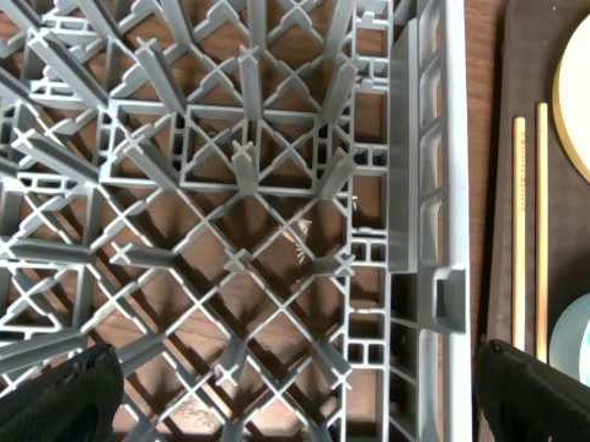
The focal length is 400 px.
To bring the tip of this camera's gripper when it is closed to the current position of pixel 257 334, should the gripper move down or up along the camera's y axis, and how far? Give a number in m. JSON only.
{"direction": "down", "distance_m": 0.044}

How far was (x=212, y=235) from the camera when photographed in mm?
279

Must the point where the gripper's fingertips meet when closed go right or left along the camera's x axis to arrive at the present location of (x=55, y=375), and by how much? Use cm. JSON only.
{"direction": "left", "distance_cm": 4.5}

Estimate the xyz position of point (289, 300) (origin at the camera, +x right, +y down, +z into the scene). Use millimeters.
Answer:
(-4, 53, 266)

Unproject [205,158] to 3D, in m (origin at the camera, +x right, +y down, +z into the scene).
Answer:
(-0.061, -0.043, 0.275)

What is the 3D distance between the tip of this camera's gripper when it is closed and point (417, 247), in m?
0.155

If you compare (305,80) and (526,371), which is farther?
(305,80)

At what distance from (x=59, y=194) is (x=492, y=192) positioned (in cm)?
30.6

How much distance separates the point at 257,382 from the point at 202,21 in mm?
265

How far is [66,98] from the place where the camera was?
0.892 feet

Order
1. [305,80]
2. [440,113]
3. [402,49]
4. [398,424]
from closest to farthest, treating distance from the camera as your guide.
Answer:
[440,113] → [398,424] → [402,49] → [305,80]

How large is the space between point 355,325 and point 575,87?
0.253 meters

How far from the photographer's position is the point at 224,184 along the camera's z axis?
0.899ft

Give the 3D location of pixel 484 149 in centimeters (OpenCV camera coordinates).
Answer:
(14.4, -5.4, 30.1)

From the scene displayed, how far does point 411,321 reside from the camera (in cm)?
24.1

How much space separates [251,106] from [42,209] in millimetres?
150

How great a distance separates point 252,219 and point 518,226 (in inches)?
7.61

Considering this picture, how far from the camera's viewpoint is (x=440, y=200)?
0.690 feet

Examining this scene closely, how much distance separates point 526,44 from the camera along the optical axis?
1.036ft

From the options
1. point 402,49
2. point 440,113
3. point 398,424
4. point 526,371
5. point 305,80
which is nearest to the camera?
point 526,371

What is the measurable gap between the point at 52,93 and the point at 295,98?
16.9 centimetres

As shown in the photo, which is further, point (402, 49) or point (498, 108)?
point (498, 108)

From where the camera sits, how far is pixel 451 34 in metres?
0.207

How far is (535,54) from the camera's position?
1.033ft

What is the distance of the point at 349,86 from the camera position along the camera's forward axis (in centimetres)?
22.2

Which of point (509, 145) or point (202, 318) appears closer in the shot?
point (202, 318)

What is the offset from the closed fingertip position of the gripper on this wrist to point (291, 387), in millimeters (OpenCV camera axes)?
(-1, 79, 174)
